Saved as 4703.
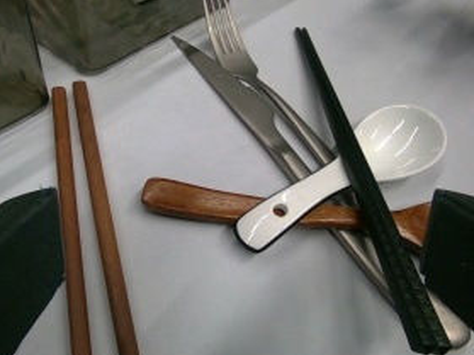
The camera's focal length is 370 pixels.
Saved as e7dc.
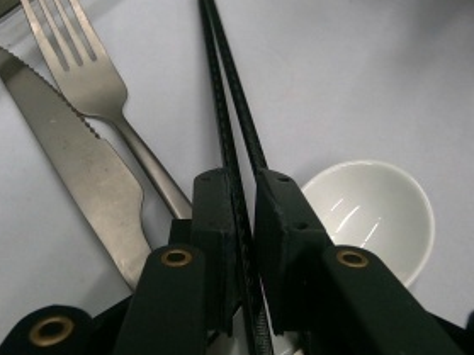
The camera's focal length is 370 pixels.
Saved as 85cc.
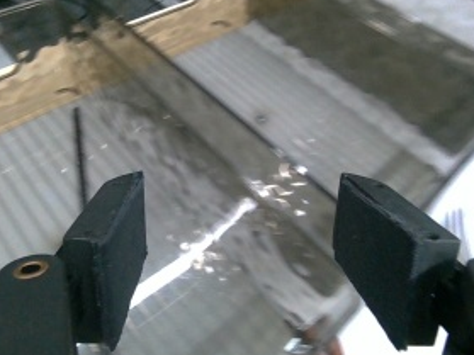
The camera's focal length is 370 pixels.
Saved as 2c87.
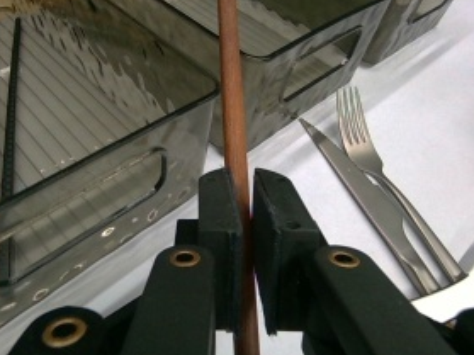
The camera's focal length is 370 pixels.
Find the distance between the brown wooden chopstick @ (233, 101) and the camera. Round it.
12 centimeters
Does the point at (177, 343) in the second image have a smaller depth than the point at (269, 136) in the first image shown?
Yep
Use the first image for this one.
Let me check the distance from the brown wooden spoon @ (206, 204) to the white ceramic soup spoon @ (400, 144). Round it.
12 centimeters
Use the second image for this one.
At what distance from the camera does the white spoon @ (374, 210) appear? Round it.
12 centimeters
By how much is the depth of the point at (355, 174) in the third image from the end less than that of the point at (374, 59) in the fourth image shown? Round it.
21 centimeters
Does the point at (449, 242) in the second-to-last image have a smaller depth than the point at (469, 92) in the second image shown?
Yep
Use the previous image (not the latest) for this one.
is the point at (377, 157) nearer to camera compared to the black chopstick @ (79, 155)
Nope
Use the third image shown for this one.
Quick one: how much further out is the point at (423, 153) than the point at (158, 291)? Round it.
10 centimeters
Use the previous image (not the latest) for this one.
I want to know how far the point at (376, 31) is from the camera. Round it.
29 centimeters
